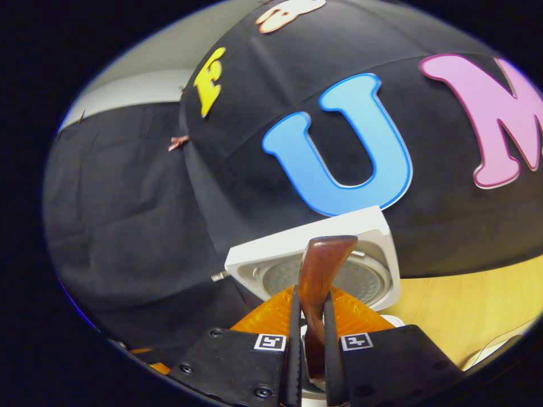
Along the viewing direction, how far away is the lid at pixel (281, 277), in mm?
Around 233 mm
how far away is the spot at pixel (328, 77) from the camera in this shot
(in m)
Around 0.260 m
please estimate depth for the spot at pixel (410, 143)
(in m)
Around 0.226 m
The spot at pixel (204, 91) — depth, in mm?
Around 524 mm
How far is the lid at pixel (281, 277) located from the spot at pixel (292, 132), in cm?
Around 32.4 cm
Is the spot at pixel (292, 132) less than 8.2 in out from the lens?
No
